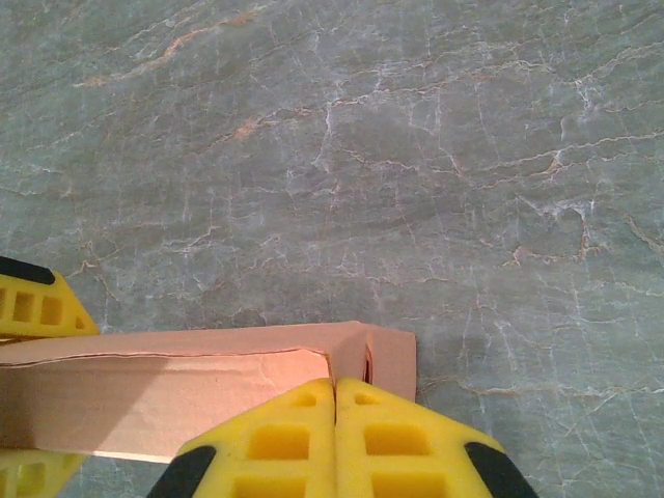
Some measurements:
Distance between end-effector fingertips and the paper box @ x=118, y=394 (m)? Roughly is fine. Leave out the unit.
0.08
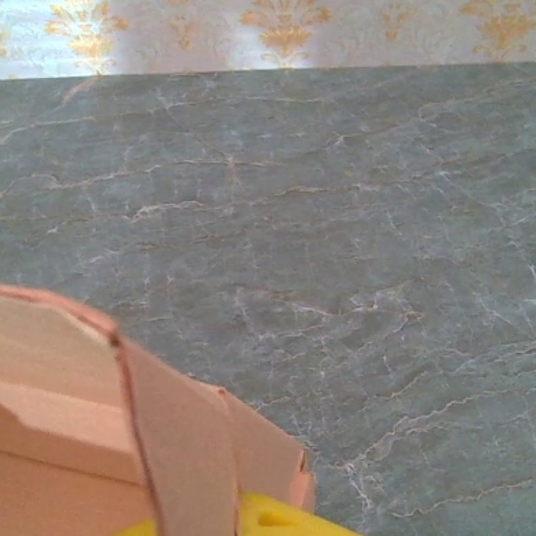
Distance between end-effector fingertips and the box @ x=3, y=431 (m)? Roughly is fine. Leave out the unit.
0.15
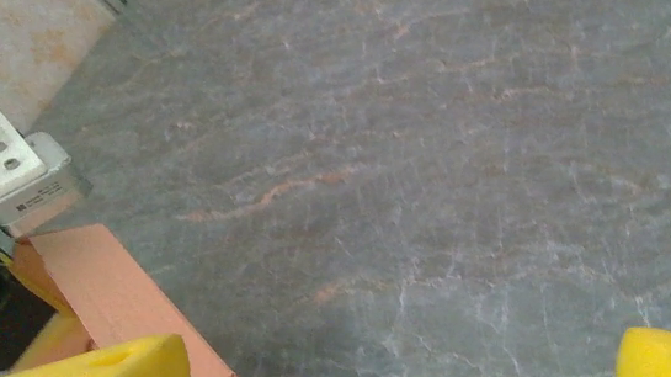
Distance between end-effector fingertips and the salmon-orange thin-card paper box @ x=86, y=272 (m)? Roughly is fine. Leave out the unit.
0.22
